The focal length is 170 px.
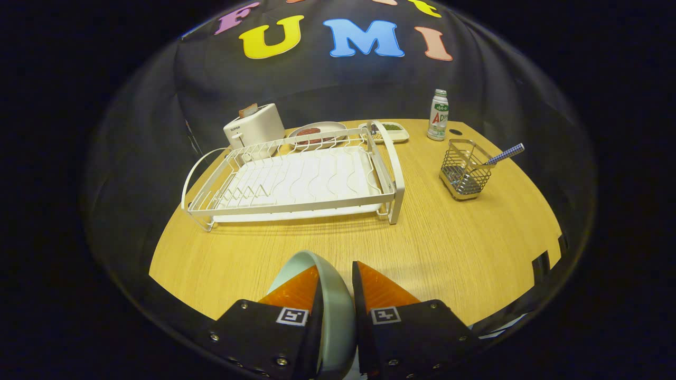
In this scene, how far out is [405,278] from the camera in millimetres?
196

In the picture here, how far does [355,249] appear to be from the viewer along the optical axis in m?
0.245

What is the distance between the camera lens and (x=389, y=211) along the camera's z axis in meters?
0.264

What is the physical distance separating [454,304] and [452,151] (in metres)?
0.291

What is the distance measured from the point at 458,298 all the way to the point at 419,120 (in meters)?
0.729

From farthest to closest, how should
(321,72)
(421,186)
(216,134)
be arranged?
1. (216,134)
2. (321,72)
3. (421,186)

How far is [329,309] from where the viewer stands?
79 millimetres

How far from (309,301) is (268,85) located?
2.803 feet

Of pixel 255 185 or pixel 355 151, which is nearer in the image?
pixel 255 185

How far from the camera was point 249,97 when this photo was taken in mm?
583

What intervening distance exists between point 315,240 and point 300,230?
3.6 cm

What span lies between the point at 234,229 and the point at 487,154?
1.685ft

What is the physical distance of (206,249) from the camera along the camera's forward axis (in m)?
0.261

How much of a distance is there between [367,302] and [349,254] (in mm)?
164

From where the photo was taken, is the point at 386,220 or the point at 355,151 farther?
the point at 355,151

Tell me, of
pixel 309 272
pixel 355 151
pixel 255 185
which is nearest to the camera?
pixel 309 272

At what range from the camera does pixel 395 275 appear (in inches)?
8.01

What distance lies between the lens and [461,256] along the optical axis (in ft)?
0.650

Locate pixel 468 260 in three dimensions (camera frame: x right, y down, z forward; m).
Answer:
(0.187, 0.108, 0.190)

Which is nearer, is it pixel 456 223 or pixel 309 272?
pixel 309 272

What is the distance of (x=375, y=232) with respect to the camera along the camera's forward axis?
26.4cm

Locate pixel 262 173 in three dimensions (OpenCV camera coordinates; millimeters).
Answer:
(-206, -70, 409)

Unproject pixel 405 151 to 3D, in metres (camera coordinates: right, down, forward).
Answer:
(0.172, -0.141, 0.435)
